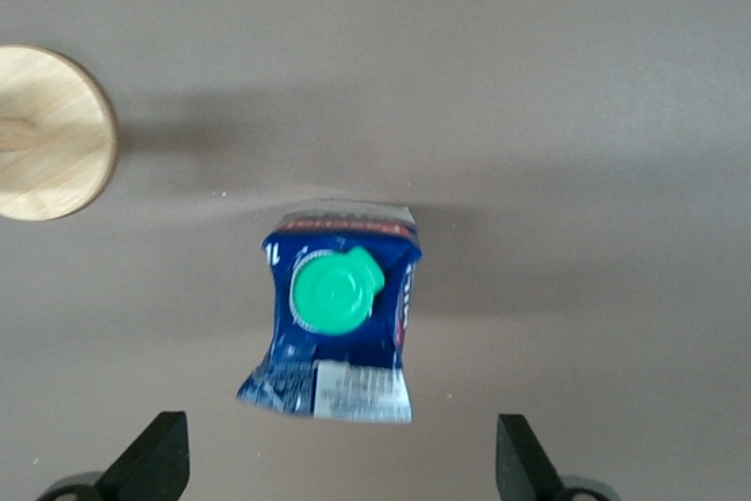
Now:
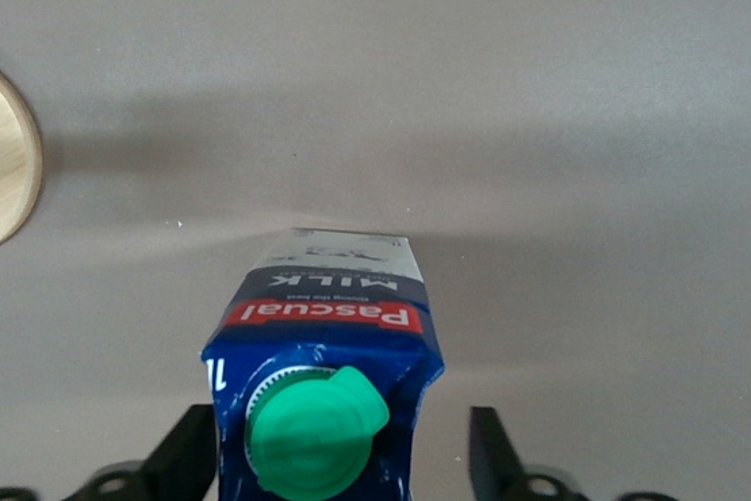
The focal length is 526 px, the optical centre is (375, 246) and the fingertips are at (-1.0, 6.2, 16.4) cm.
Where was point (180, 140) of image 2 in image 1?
[226, 126]
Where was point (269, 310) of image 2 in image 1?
[306, 224]
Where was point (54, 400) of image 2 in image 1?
[119, 338]
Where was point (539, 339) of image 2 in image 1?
[521, 294]
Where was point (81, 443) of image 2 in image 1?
[141, 376]
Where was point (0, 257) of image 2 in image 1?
[79, 221]
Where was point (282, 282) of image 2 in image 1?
[312, 214]
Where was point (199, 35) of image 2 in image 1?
[243, 43]
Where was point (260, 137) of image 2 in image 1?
[290, 125]
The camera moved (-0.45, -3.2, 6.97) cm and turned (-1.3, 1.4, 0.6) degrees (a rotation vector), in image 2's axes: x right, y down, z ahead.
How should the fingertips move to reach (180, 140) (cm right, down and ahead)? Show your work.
Same point in image 1: (226, 126)
Lens distortion: small
Corrected for the turn = (226, 126) rotated by (1.3, -1.4, -0.6) degrees = (210, 114)
Disparity in x = 210 - 180 = 30 px
Pixels from centre = 210 - 375 = -165 px
Depth = (focal length * move right - pixels from centre * move ahead) / disparity = (526 * (-0.45) - (-165) * 6.97) / 30 = (-236.7 - (-1150.05)) / 30 = 913.35 / 30 = 30.4 cm
Right of the camera = (x - centre x) * depth / focal length = (180 - 375) * 30.4 / 526 = -11.3 cm
Down from the camera = (y - centre y) * depth / focal length = (140 - 246) * 30.4 / 526 = -6.1 cm
Offset = (right, down, depth) - fingertips = (-11.3, -6.1, 30.4) - (-1.0, 6.2, 16.4) = (-10.3, -12.3, 14.0) cm
Between the fingers? no
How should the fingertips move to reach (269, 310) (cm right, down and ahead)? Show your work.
Same point in image 1: (306, 224)
Lens distortion: small
Corrected for the turn = (306, 224) rotated by (1.3, -1.4, -0.6) degrees = (292, 213)
Disparity in y = 213 - 310 = -97 px
Pixels from centre = 213 - 246 = -33 px
Depth = (focal length * move down - pixels from centre * move ahead) / disparity = (526 * (-3.2) - (-33) * 6.97) / (-97) = (-1683.2 - (-230.01)) / (-97) = -1453.19 / (-97) = 15.0 cm
Right of the camera = (x - centre x) * depth / focal length = (269 - 375) * 15.0 / 526 = -3.0 cm
Down from the camera = (y - centre y) * depth / focal length = (310 - 246) * 15.0 / 526 = 1.8 cm
Offset = (right, down, depth) - fingertips = (-3.0, 1.8, 15.0) - (-1.0, 6.2, 16.4) = (-2.0, -4.4, -1.4) cm
Between the fingers? no
